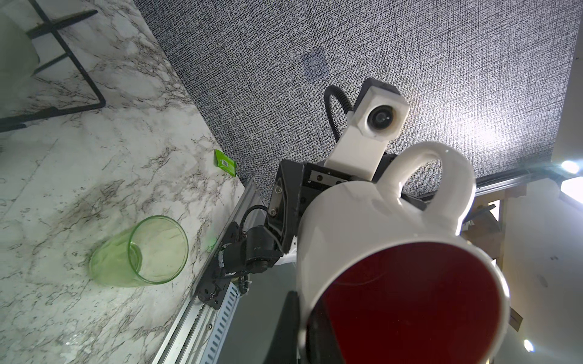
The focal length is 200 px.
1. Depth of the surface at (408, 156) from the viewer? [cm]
approx. 9.7 cm
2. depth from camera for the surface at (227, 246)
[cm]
approx. 47.0 cm
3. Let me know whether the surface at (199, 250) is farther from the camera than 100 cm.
no
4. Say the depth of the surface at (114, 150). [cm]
approx. 32.7 cm
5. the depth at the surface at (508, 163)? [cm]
approx. 65.0 cm
